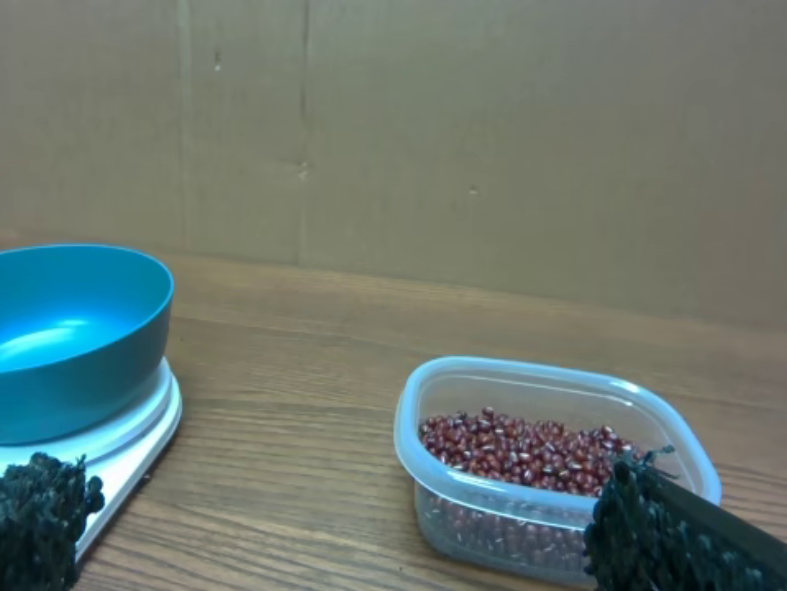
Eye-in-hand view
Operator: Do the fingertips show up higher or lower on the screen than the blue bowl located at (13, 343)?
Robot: The fingertips are lower in the photo.
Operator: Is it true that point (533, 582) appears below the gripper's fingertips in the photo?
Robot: Yes.
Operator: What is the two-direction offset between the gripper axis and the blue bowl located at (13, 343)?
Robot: It's 9.4 inches to the left and 4.6 inches down in the gripper's frame.
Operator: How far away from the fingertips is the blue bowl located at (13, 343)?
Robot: The gap is 14.4 inches.
